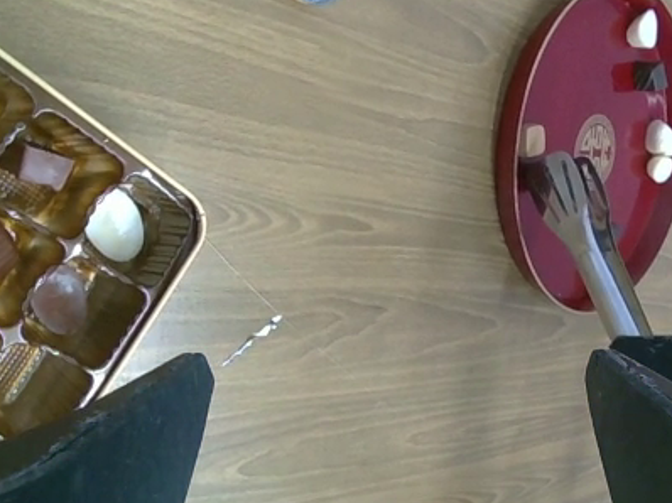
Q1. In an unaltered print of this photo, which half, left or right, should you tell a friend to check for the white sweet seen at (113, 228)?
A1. left

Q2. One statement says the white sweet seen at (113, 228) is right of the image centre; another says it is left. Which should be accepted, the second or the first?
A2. the second

